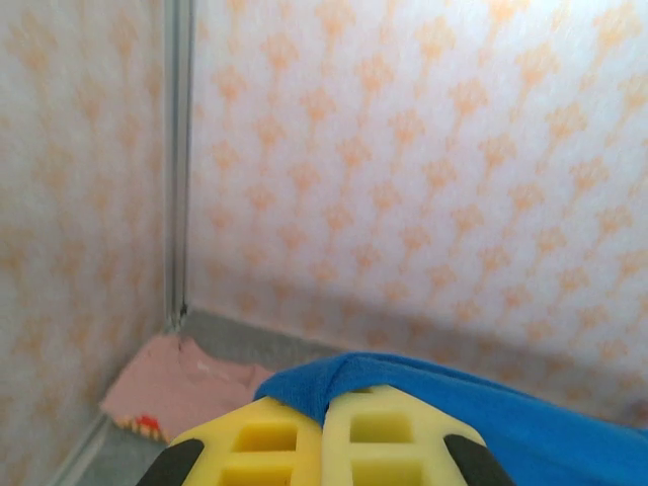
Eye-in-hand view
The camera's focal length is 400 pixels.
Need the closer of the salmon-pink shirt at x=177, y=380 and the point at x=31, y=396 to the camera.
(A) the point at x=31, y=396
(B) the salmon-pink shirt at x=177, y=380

A

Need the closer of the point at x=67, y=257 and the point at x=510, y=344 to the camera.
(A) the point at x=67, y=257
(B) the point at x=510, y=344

A

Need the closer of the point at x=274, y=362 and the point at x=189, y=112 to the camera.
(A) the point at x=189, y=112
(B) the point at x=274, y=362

A

